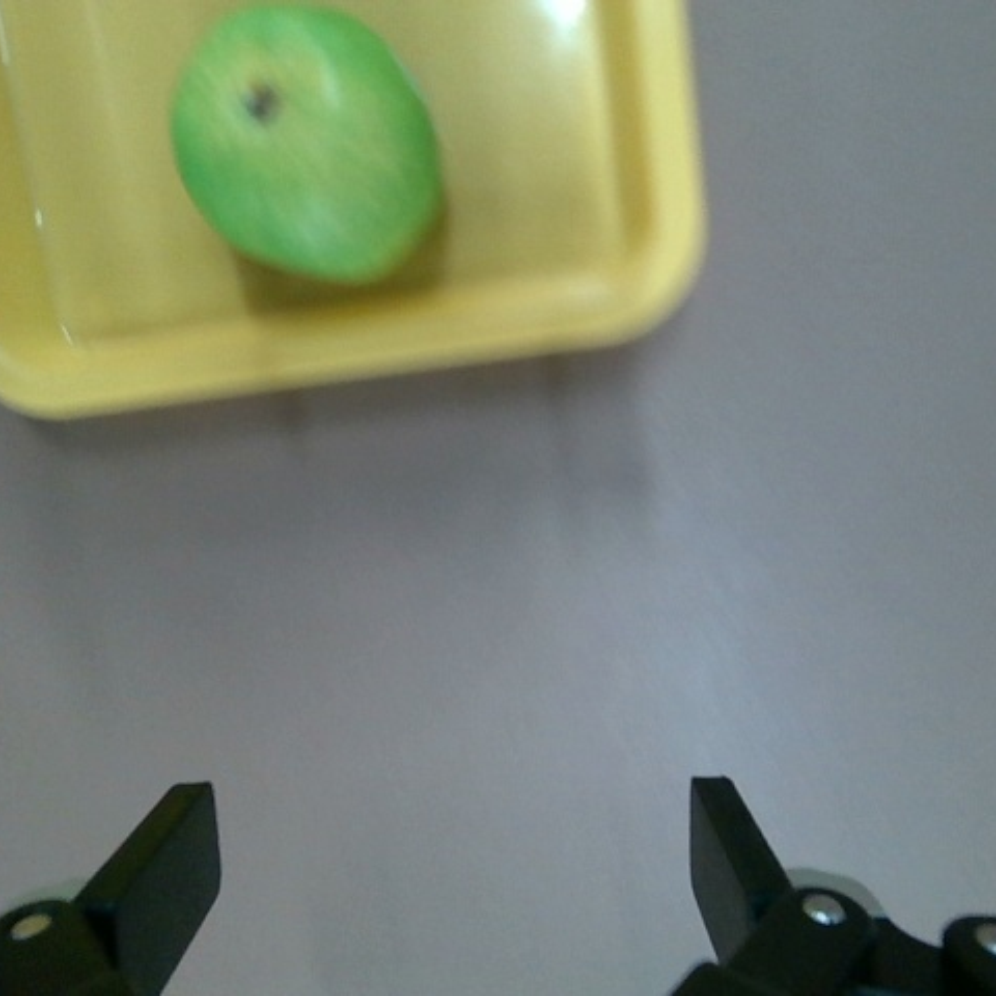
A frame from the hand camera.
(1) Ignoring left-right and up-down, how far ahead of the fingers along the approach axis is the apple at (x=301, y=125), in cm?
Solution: 7 cm.
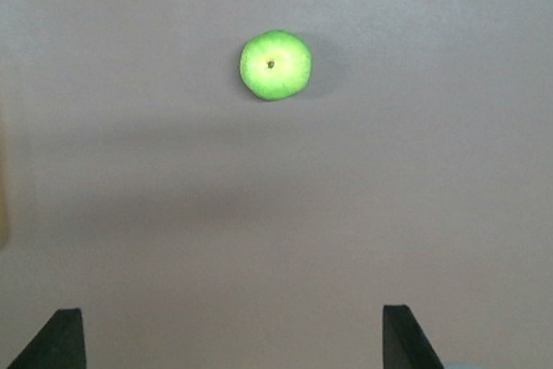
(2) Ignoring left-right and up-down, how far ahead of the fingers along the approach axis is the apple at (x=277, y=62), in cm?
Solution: 39 cm.
